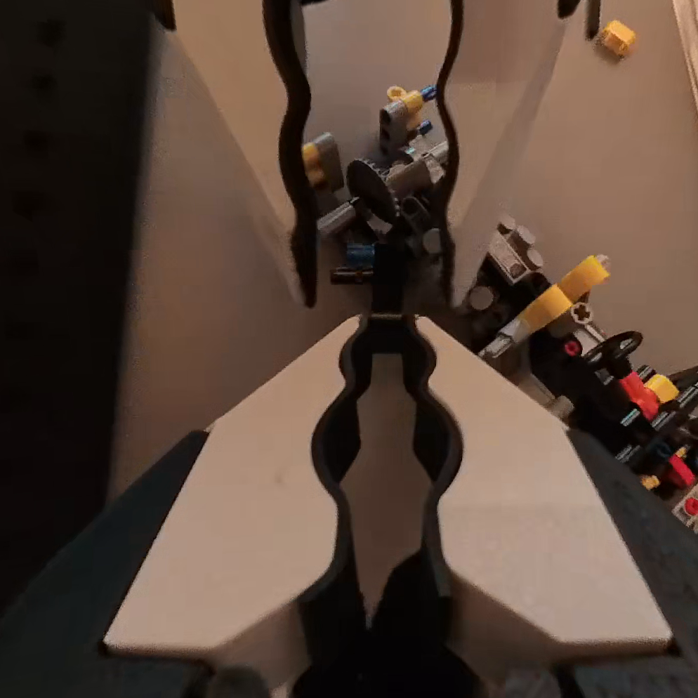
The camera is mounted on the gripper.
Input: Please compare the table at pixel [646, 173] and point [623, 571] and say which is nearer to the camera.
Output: point [623, 571]
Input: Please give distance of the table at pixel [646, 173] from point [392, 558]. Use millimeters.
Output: 204 millimeters
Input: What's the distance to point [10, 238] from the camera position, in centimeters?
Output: 19.1 centimeters
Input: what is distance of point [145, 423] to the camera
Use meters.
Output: 0.201 meters
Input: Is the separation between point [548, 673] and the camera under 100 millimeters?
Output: yep
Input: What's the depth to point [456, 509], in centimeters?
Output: 7.8 centimeters
